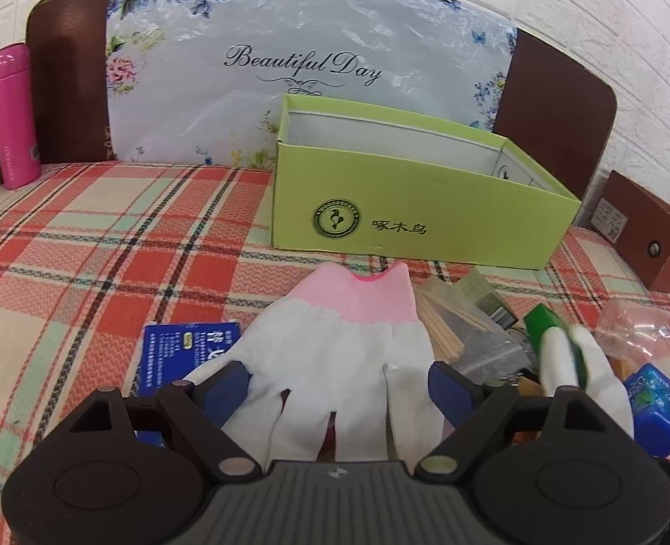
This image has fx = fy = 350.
| sensor-to-spot at column 217, row 65 distance | 12.5 in. |
| the spot at column 314, row 233/the spot at column 173, row 64 closer to camera | The spot at column 314, row 233. |
| estimated depth of the spot at column 233, row 320 | 8.1 in. |
| sensor-to-spot at column 193, row 73 distance | 12.5 in. |
| camera range to the spot at column 334, row 228 | 10.2 in. |
| the spot at column 428, row 87 distance from viewpoint | 13.6 in. |
| spatial distance the spot at column 173, row 64 to the spot at column 193, row 73 | 1.1 in. |
| direct distance the spot at column 334, row 228–the spot at column 314, row 233 | 0.6 in. |
